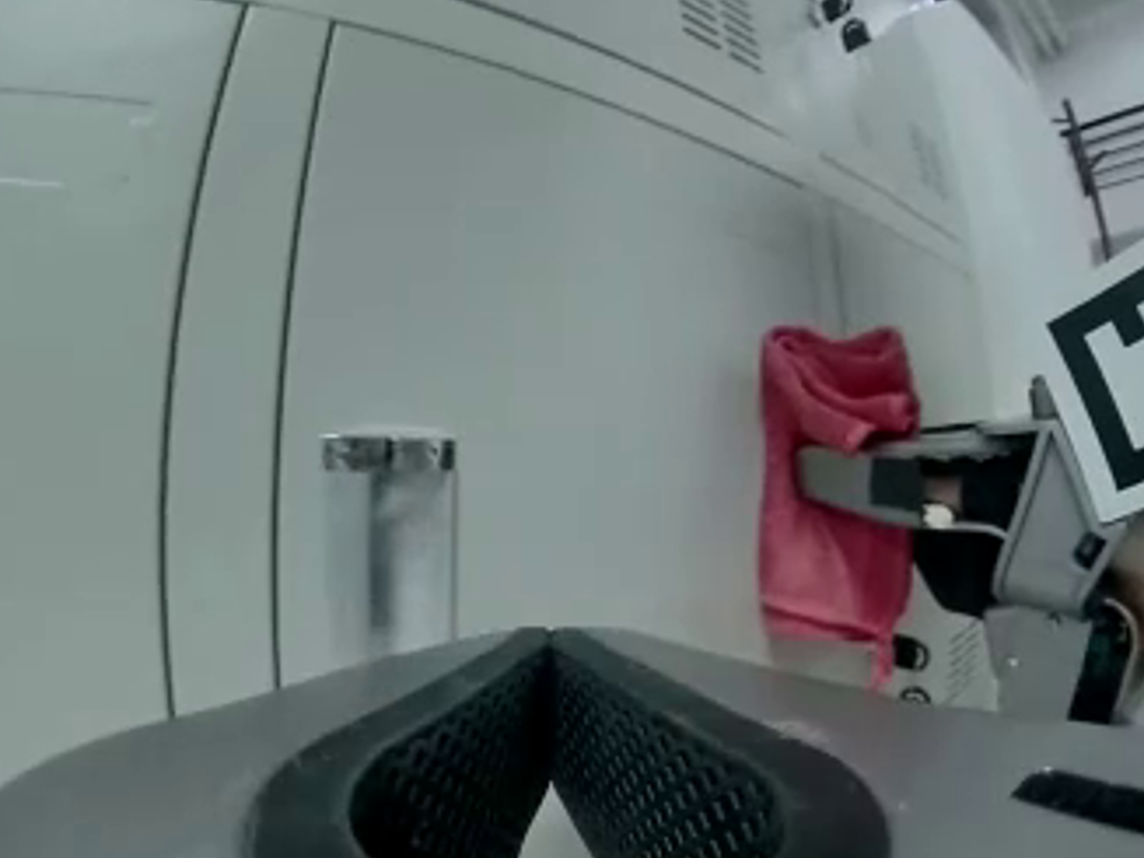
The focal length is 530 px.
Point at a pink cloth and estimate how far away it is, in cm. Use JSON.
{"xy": [837, 576], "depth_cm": 21.5}
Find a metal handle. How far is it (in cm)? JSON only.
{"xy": [393, 509], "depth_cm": 15.7}
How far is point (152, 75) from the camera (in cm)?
13.4
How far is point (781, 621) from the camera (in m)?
0.23
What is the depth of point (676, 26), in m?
0.25
